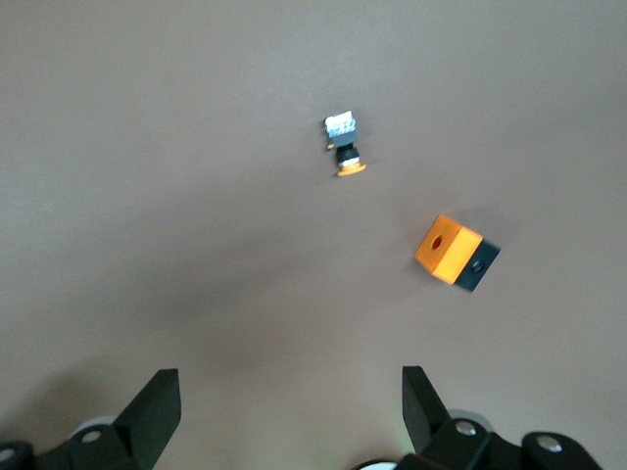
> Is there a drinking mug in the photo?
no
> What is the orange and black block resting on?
a plain grey surface
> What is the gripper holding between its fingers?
nothing
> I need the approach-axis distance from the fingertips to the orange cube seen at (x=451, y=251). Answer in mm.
324
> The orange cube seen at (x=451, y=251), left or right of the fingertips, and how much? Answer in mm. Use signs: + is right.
+188
